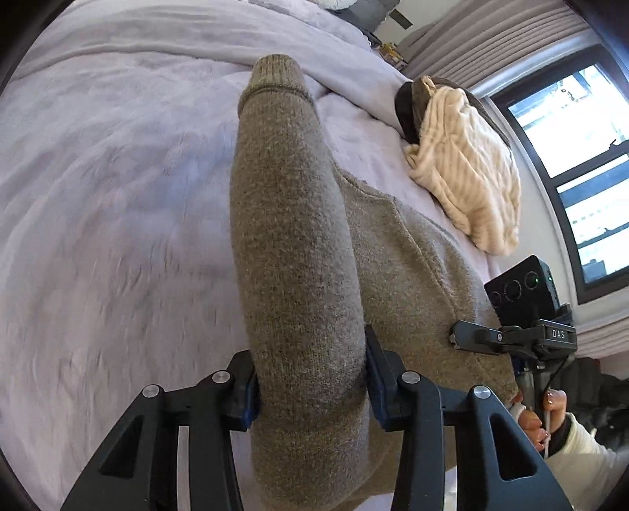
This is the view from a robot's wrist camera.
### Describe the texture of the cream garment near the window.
Ribbed, with raised stripes

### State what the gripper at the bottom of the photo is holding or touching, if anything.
A grey-brown knit garment, between its jaws

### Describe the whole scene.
A wrist or hand-held camera looks down on a bed with pale lilac bedding, where clothes are laid out near a window with a dark frame. Black gripper jaws reach in from the bottom around a grey-brown garment. At the right, a hand holds another black gripper device with a camera-like module on it.

### quick q: the bed at (117, 219) under 30 centimetres from the cam? Reply YES or NO.
YES

